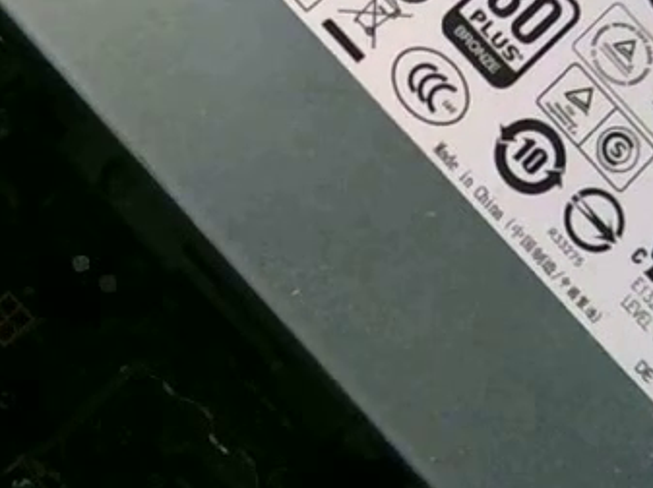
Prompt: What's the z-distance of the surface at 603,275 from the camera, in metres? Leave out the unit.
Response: 0.071

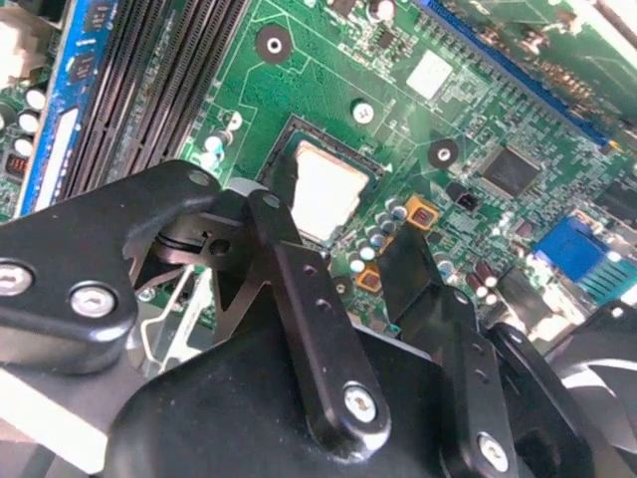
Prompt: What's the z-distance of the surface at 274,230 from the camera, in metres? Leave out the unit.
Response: 0.101

